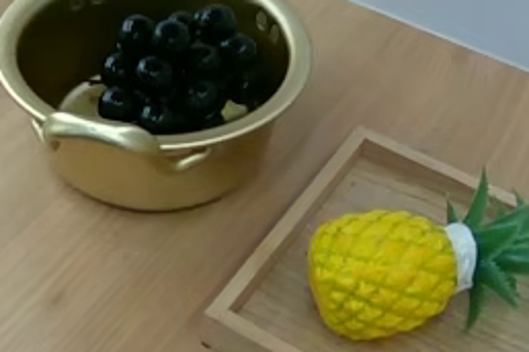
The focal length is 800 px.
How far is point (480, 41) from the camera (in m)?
0.56
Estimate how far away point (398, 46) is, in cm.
55.8
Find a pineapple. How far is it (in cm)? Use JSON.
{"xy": [388, 269], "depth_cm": 34.1}
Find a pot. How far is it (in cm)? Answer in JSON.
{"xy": [56, 33], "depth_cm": 46.0}
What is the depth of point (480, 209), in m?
0.36
